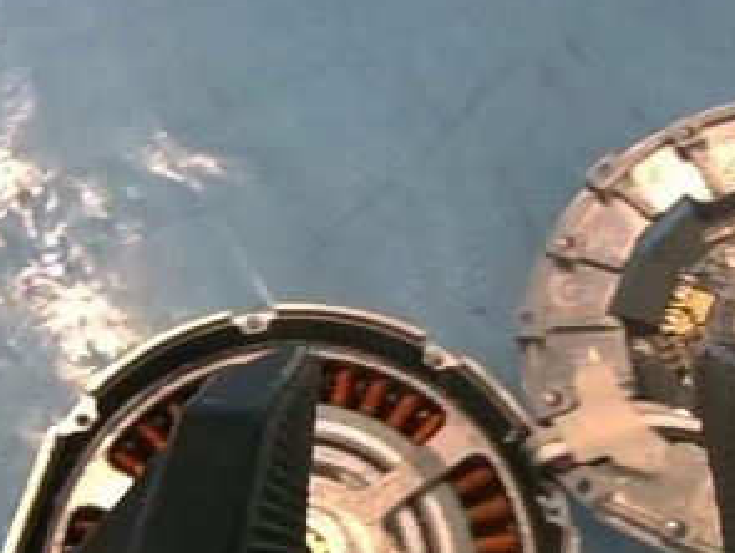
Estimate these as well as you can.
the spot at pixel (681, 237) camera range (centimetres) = 19.2
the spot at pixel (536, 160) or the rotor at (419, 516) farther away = spot at pixel (536, 160)
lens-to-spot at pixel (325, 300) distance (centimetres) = 23.1
